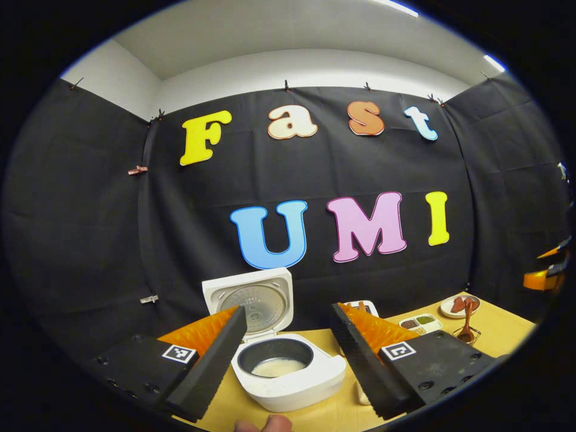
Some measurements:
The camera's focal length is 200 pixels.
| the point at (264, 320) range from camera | 48.0 cm |
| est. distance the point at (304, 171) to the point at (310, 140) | 18.9 cm |
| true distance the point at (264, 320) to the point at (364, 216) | 60.7 cm |
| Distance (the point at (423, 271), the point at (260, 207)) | 86.9 cm |
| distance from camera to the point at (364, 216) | 78.5 cm |
